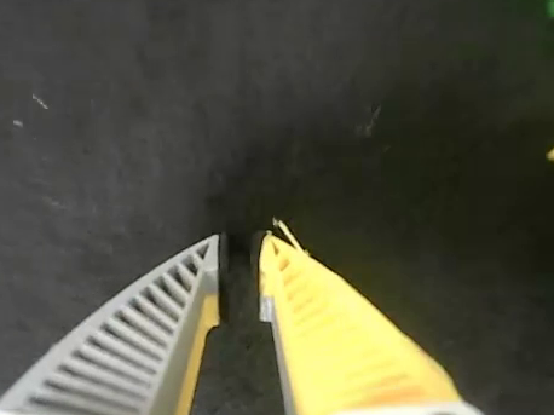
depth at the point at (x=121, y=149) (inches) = 5.1
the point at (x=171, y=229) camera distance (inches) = 5.3
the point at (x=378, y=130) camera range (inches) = 4.9
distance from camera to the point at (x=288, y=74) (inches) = 4.7
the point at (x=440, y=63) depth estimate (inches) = 4.7
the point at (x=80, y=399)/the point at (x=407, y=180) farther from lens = point at (x=407, y=180)
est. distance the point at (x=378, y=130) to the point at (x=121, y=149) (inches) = 2.4
